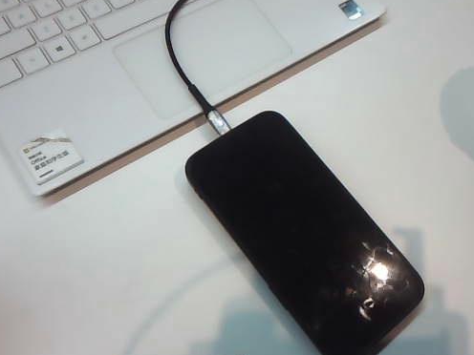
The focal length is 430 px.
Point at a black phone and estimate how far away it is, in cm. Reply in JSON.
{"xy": [335, 272], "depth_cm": 27.0}
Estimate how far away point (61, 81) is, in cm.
29.4
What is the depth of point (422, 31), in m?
0.357
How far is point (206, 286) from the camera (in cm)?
26.9
